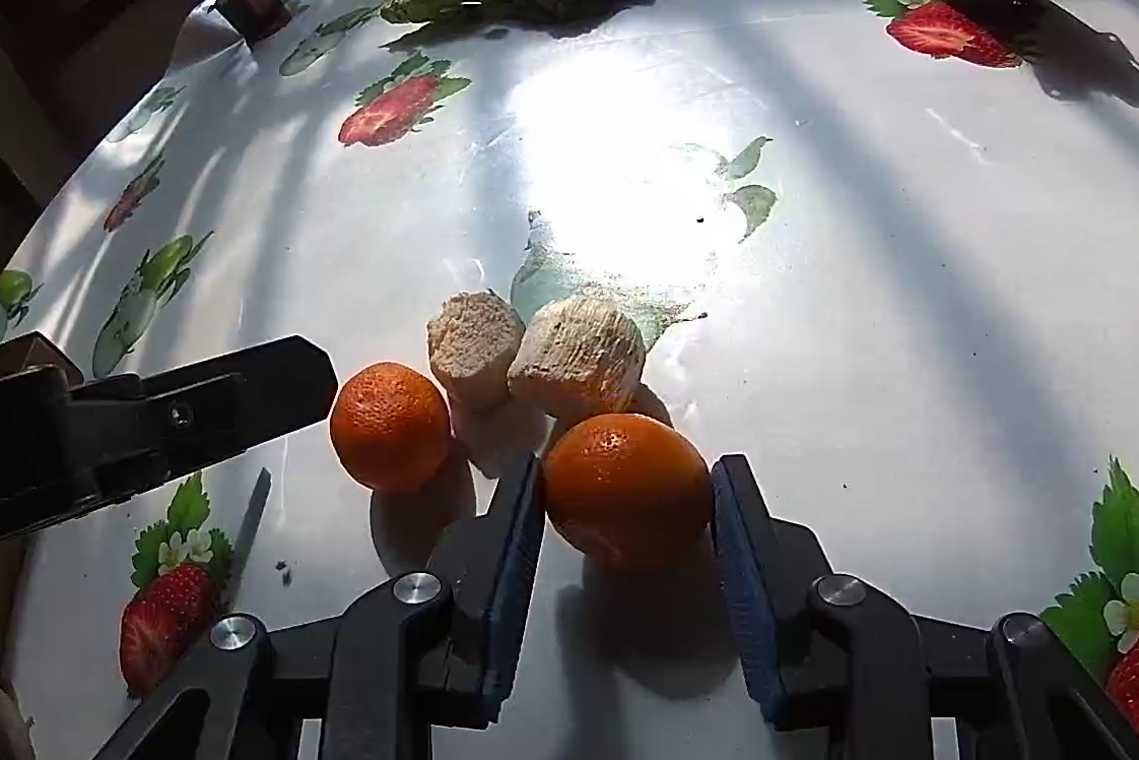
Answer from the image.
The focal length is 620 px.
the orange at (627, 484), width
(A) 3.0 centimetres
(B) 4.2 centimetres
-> (A)
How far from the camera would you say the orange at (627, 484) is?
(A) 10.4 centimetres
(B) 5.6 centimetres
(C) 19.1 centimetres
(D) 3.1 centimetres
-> (A)
